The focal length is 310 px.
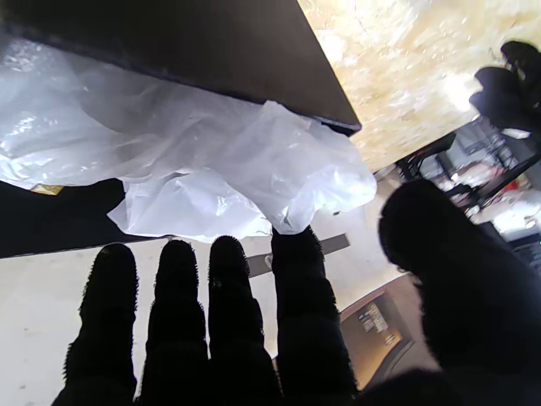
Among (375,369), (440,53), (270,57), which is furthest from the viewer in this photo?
(375,369)

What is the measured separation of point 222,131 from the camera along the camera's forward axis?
9.0 centimetres

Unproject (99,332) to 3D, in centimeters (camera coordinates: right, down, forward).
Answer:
(-4.9, 3.7, 8.6)

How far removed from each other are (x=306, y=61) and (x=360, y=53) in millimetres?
249

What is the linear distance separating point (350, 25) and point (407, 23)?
7.4 cm

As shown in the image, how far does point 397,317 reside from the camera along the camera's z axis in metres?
0.799

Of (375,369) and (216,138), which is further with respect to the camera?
(375,369)

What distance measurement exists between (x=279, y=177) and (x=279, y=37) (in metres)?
0.075

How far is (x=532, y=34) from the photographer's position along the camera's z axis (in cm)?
44.0

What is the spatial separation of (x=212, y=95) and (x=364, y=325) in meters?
0.723

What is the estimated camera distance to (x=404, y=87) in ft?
1.540

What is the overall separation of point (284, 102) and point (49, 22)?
6.7 centimetres

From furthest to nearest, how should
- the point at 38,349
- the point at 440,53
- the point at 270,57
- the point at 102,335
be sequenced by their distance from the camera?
the point at 440,53 > the point at 38,349 > the point at 270,57 > the point at 102,335

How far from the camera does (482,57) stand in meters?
0.458

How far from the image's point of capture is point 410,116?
586mm

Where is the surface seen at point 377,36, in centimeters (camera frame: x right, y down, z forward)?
(11.5, -17.9, 33.7)

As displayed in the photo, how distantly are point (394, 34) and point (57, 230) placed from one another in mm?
370

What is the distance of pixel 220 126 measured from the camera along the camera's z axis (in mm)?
90

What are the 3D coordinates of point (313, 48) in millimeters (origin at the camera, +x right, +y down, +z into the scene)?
(22, -79, 159)

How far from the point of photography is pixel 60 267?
31.9cm

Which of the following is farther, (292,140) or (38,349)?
(38,349)

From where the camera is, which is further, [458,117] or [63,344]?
[458,117]

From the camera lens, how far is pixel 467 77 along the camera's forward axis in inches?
19.79
